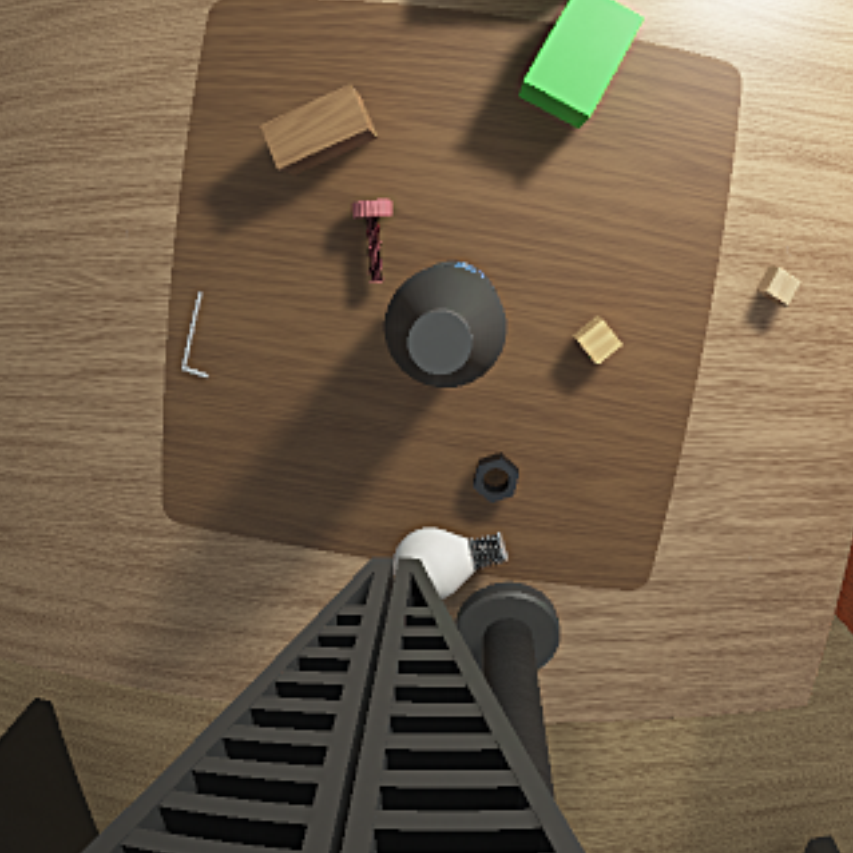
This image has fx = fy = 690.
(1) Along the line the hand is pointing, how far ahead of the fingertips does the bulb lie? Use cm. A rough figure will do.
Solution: I'd say 37 centimetres.
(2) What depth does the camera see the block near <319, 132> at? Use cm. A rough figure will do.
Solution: 44 centimetres or so.
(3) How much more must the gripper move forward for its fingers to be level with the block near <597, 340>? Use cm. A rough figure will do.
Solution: It's 39 centimetres.
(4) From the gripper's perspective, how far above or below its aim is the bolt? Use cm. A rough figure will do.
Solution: About 6 centimetres up.
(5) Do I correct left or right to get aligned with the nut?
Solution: It's right for the nut.
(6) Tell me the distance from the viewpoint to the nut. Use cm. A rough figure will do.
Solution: Estimated at 53 centimetres.
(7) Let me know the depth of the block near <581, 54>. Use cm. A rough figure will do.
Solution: 42 centimetres.
